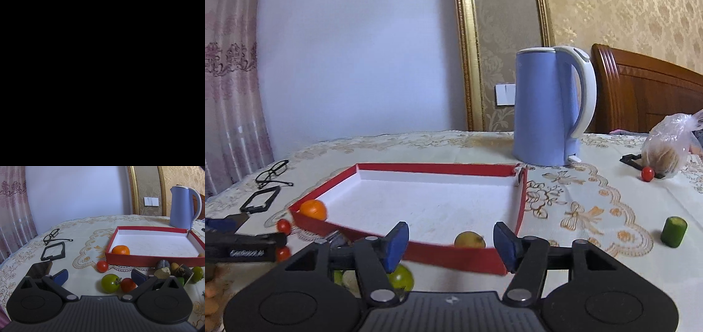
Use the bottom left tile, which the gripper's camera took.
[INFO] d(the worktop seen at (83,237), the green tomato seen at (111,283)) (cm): 28.8
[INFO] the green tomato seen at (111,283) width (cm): 3.2
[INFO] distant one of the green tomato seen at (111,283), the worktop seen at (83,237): worktop
